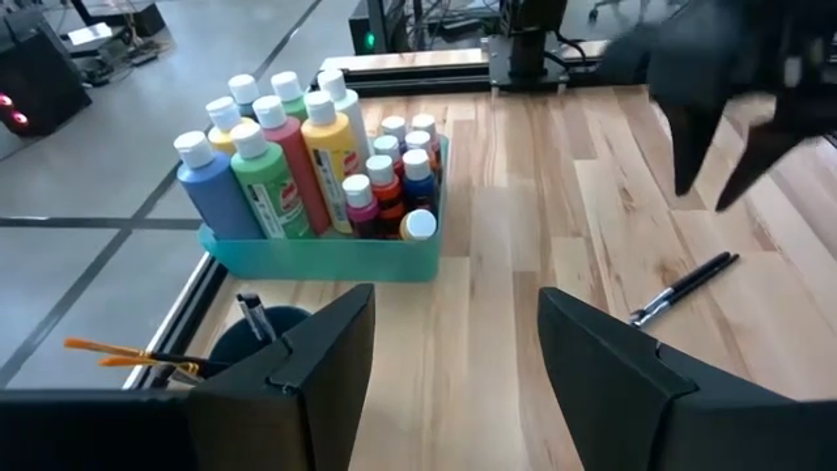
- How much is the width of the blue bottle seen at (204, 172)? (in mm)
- It's about 44mm across.
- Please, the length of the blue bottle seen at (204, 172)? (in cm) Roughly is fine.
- I'd say 11cm.
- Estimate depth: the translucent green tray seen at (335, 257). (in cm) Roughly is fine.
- Its depth is about 43cm.
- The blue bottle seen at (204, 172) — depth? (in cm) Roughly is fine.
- 38cm, roughly.
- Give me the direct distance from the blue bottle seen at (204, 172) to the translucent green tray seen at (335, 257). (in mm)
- ~142mm
